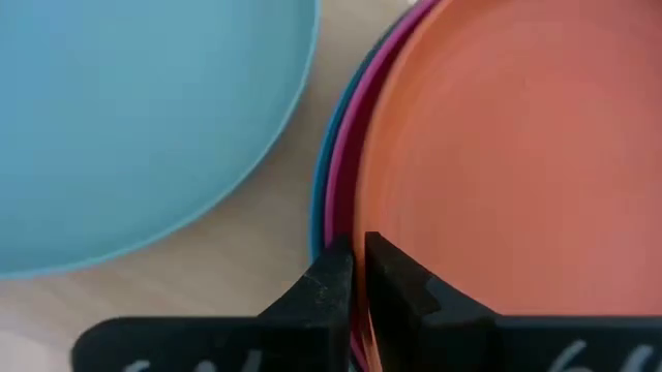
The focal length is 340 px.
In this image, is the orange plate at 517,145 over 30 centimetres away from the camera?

No

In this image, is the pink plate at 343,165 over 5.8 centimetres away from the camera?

Yes

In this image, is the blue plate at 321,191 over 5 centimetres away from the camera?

Yes

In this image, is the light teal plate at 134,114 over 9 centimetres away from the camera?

Yes

